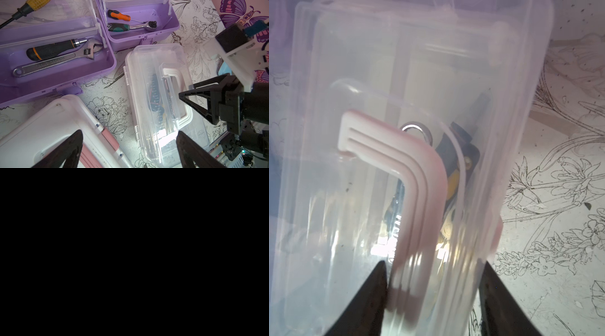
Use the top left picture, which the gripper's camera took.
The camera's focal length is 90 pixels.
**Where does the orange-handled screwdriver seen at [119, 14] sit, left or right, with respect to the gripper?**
It's left for the orange-handled screwdriver seen at [119, 14].

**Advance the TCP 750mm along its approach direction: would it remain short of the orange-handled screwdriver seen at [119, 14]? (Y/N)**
N

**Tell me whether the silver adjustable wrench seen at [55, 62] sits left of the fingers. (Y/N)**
Y

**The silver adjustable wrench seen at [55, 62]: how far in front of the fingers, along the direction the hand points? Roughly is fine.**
Around 21cm forward.

